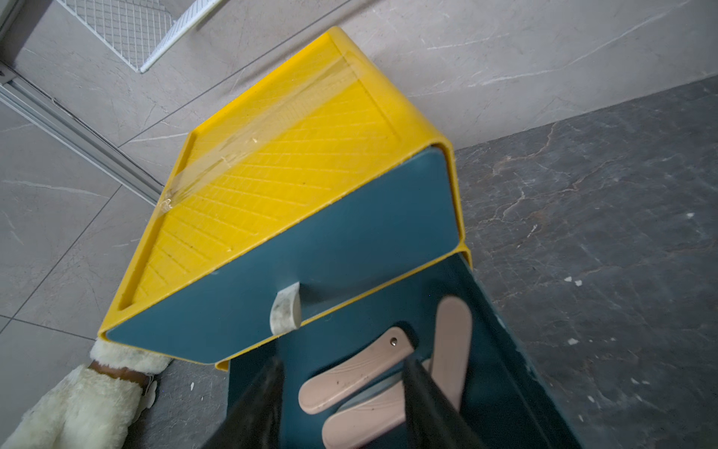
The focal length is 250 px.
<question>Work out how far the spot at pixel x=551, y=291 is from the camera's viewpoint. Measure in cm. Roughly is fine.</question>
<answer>Approximately 24 centimetres</answer>
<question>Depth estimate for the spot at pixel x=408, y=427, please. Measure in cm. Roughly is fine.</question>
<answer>Approximately 8 centimetres</answer>
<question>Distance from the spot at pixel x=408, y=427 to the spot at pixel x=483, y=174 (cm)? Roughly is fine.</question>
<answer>Approximately 33 centimetres</answer>
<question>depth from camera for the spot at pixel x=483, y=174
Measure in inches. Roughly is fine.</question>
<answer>Approximately 13 inches</answer>
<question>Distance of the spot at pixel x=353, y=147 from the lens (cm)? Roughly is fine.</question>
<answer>Approximately 11 centimetres</answer>
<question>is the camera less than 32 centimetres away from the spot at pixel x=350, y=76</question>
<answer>Yes</answer>
